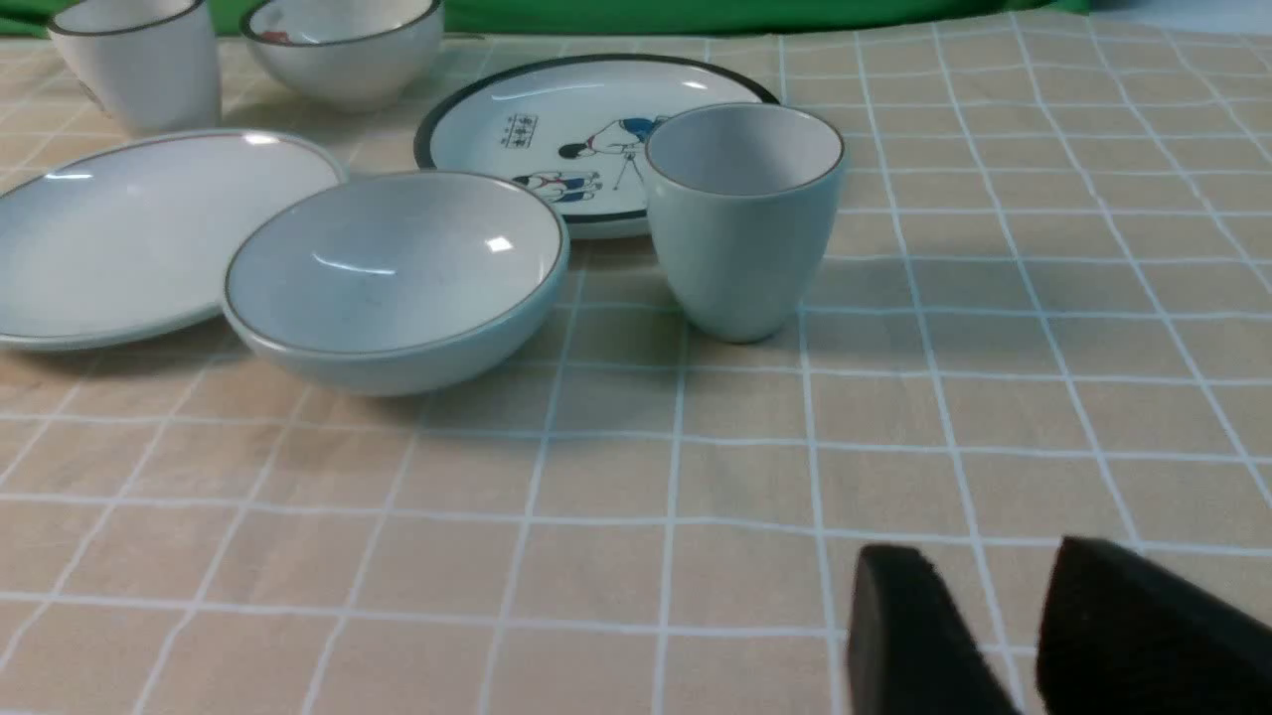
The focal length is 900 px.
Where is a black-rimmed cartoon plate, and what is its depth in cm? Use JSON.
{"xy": [556, 129], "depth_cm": 50.5}
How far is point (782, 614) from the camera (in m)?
0.273
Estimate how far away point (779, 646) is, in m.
0.264
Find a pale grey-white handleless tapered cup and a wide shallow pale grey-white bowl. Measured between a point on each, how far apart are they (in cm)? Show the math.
Pale grey-white handleless tapered cup: pixel (741, 218), depth ≈ 31.1 cm
Wide shallow pale grey-white bowl: pixel (397, 278), depth ≈ 39.6 cm
Gap in the image plane ≈ 14.3 cm
Depth gap = 39.6 − 31.1 = 8.5 cm
Total distance = √(gap in the image plane² + depth gap²) = √(14.3² + 8.5²) = 16.6 cm
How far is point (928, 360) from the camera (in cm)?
35.7
